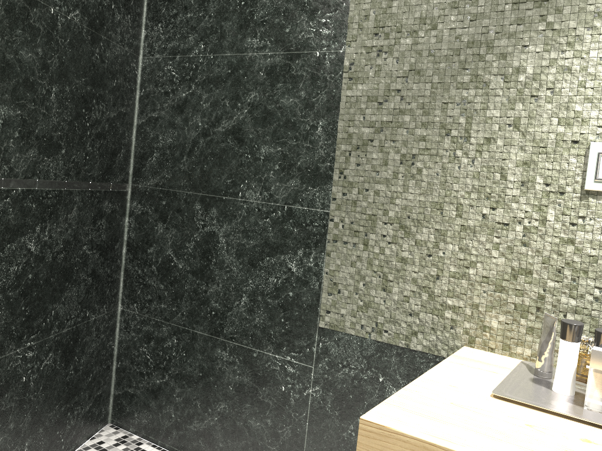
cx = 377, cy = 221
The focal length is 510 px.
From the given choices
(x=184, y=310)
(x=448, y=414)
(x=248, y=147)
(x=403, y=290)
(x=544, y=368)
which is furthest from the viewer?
(x=184, y=310)

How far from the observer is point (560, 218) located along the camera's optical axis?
4.66 feet

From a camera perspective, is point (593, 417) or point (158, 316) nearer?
point (593, 417)

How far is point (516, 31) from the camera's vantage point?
1478 mm

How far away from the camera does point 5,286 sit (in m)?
1.56

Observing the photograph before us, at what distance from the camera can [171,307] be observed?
2120 mm

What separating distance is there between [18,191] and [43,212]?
5.5 inches

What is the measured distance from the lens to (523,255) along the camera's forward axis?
4.80 ft

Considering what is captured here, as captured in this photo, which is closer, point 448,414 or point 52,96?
point 448,414

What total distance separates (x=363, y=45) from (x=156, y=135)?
1024 mm

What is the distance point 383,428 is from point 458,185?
812mm

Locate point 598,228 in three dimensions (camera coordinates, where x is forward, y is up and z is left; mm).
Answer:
(1374, -19, -589)

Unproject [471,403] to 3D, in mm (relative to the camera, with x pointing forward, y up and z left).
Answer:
(1105, -391, -201)

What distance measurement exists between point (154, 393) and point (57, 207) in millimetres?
888

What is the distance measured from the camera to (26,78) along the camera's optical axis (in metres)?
1.55

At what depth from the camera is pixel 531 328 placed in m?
1.45

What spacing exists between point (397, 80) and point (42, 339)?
1493 millimetres

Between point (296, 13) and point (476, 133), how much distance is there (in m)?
0.82

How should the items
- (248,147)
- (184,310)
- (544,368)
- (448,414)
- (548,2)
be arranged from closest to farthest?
(448,414) < (544,368) < (548,2) < (248,147) < (184,310)

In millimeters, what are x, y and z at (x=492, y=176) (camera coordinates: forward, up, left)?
(1507, 133, -336)

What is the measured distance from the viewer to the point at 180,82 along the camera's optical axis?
6.90ft

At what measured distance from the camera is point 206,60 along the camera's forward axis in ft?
6.69

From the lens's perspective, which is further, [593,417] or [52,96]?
[52,96]
